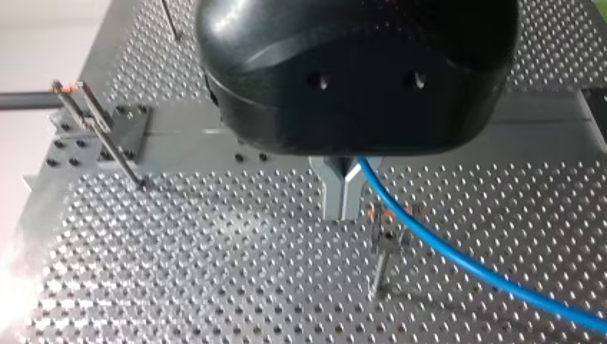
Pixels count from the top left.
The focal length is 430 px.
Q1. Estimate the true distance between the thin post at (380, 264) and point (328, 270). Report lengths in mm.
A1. 88 mm

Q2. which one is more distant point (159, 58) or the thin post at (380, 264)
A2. point (159, 58)

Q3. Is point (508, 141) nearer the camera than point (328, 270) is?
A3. no

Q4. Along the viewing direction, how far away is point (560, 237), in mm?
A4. 467 mm

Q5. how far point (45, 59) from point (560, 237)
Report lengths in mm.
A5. 825 mm

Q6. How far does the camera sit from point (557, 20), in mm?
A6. 658 mm

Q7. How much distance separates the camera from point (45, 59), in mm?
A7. 756 mm

